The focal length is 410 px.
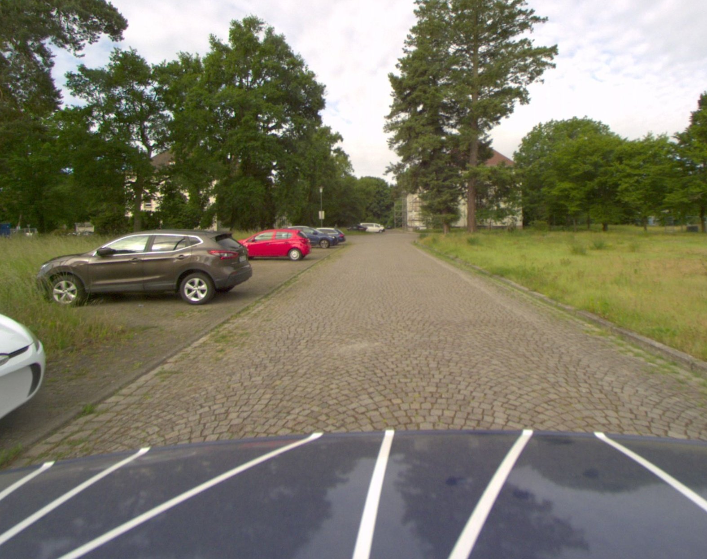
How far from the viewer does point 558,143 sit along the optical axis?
54.0 metres

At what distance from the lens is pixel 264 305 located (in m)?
9.73

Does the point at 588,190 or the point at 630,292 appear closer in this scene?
the point at 630,292

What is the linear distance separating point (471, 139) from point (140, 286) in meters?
32.9

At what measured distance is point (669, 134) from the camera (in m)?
36.1

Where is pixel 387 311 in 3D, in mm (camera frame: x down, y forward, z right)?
(595, 7945, 679)

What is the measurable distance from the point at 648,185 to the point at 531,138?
29.8 m

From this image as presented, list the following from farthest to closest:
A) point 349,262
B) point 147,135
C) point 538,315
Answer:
point 147,135
point 349,262
point 538,315

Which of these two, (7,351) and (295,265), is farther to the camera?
(295,265)

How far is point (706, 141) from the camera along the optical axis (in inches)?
1056

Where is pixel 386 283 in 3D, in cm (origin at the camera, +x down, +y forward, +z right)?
(9, 1159, 95)

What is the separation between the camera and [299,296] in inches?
411

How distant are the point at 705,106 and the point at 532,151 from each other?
3240cm

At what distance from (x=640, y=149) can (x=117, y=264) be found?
45.6 m

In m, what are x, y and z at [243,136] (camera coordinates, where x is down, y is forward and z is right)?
(-15.86, 44.80, -12.12)

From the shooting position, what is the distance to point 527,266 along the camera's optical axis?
45.4ft

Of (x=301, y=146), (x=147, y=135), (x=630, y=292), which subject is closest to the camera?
(x=630, y=292)

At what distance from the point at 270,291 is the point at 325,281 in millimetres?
1868

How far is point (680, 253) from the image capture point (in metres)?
17.3

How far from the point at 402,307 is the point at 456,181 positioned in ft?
110

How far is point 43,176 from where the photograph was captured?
51.4m

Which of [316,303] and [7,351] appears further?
[316,303]

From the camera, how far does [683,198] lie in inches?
1116
